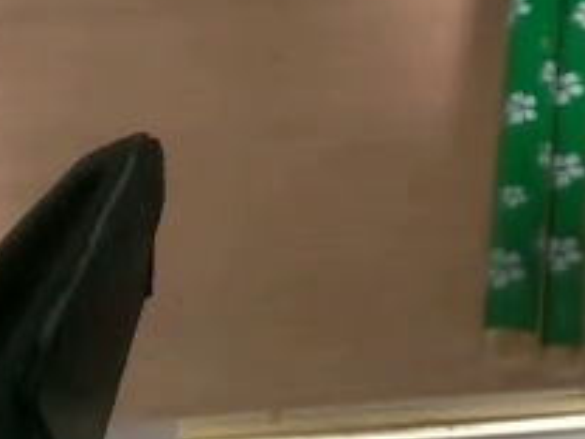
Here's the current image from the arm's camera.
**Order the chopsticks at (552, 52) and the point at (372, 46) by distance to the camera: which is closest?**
the chopsticks at (552, 52)

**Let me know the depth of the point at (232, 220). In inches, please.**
6.4in

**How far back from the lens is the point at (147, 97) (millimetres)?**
171mm

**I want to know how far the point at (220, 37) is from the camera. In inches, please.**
6.7in

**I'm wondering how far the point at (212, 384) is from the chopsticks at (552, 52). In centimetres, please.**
7.6cm

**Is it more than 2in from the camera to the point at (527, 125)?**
yep

